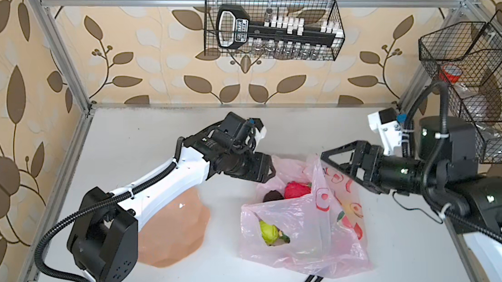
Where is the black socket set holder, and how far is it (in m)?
(235, 28), 0.854 m
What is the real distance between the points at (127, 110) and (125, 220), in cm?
81.6
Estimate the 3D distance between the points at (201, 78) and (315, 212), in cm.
61.9
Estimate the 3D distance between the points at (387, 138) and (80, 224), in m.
0.524
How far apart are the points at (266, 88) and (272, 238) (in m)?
0.562
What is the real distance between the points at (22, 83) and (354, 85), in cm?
105.7
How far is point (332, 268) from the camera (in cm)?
83.1
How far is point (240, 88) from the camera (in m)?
1.209
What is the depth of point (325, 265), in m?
0.820
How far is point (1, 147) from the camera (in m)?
0.820
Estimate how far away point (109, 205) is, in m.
0.495
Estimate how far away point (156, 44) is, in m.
1.061
